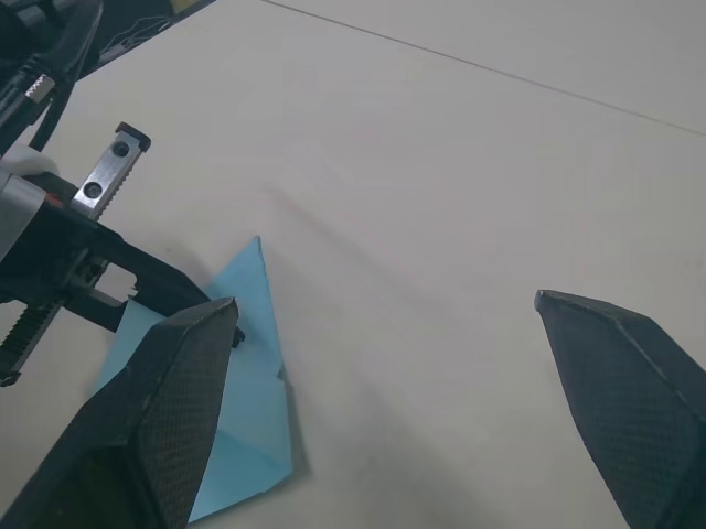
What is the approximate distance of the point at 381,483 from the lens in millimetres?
152

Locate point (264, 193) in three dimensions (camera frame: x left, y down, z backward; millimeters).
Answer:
(57, -43, -274)

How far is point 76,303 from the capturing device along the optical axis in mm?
168

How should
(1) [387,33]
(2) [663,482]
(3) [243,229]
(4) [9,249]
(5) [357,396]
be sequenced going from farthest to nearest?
(1) [387,33], (3) [243,229], (5) [357,396], (4) [9,249], (2) [663,482]

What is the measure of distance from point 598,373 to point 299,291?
158mm

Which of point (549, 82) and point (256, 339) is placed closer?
point (256, 339)

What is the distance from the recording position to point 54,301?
16.3 cm

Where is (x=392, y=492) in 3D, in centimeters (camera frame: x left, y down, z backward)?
(-1.3, 8.0, -14.9)

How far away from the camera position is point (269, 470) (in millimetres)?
166

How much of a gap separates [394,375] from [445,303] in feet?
0.130

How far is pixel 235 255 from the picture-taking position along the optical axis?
0.244 meters

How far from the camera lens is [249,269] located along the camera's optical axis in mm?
230

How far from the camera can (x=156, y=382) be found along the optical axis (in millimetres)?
62

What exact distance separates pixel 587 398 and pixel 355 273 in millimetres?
146

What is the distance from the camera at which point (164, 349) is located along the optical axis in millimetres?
68

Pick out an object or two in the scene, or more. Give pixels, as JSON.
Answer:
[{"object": "sheet", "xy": [250, 386]}]

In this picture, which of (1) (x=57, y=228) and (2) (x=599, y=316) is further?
(1) (x=57, y=228)

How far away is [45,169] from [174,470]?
15.8 centimetres
